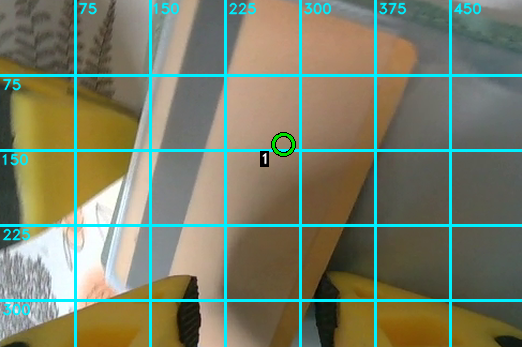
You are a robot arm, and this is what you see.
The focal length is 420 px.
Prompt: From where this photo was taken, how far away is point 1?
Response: 8.6 centimetres

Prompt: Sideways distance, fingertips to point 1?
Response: right 0.5 centimetres

